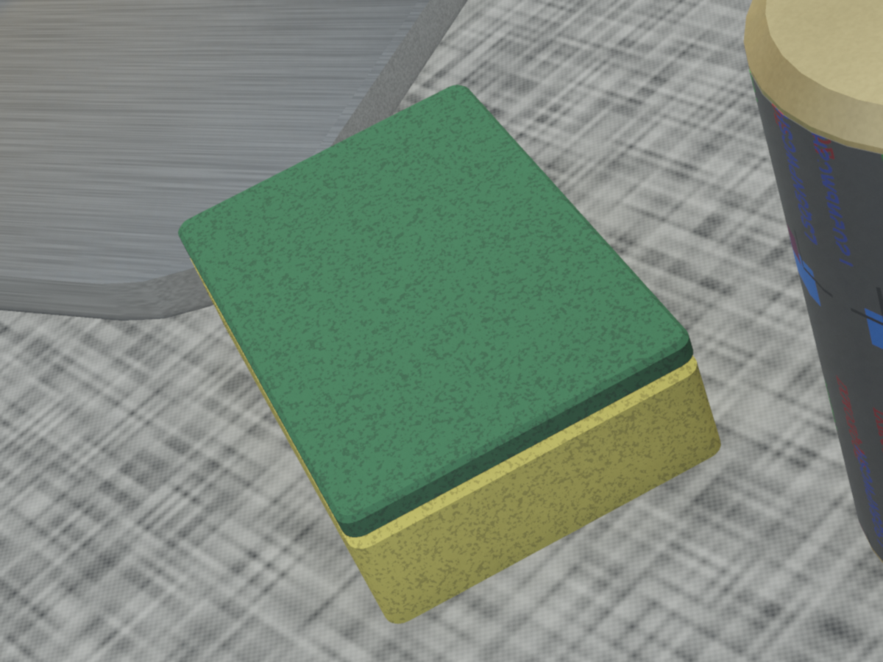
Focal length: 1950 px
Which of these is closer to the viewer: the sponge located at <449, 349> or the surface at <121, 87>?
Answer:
The sponge located at <449, 349>.
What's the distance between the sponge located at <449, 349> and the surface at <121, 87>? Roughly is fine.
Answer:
8 inches.
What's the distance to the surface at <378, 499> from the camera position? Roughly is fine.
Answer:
14 inches.
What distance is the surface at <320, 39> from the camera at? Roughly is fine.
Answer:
21 inches.
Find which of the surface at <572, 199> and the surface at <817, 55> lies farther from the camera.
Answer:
The surface at <572, 199>.
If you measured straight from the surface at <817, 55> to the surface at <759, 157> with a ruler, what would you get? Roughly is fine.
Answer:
7 inches.
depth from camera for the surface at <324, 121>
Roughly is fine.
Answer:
20 inches.
